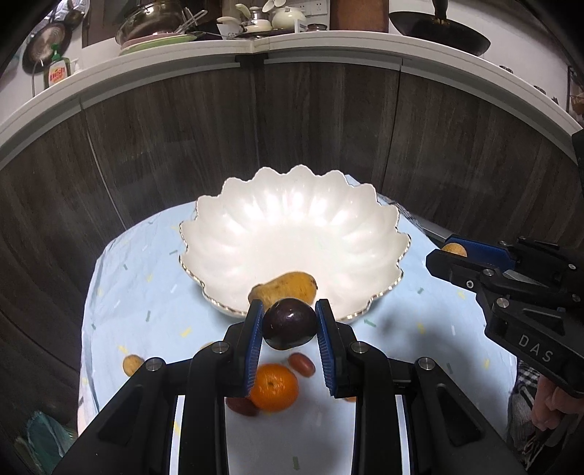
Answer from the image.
From the camera's viewpoint, the closer of the white scalloped bowl near <292, 234> and the light blue cloth near <146, 292> is the light blue cloth.
Along the camera's viewing axis, the dark purple plum near <289, 323> is 101 mm out.
The camera sees point <401, 245> at a depth of 239 mm.
Relative to the camera, point <427, 362> sits at a depth of 60 mm.
Looking through the camera, point <260, 369> is about 174 mm away.
The estimated depth of point <227, 369> from the camera is 67 mm.
